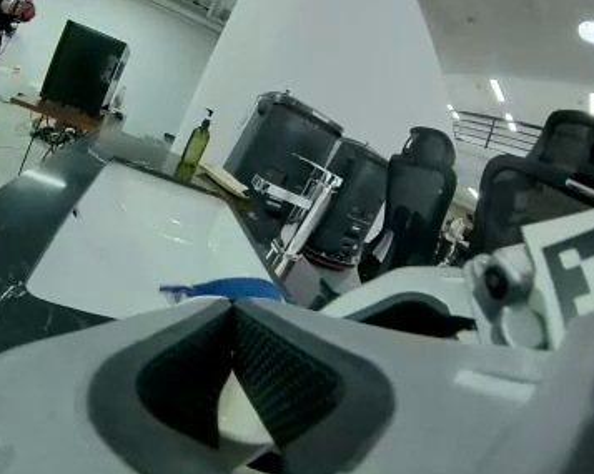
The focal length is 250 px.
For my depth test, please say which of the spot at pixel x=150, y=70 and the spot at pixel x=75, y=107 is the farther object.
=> The spot at pixel x=150, y=70.
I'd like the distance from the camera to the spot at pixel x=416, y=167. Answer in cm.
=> Around 114.6 cm.
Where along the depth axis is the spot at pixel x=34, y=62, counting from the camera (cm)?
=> Around 194.6 cm.
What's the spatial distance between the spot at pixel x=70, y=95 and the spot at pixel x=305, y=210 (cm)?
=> Around 150.1 cm.
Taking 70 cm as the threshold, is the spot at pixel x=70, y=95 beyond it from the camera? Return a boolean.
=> True
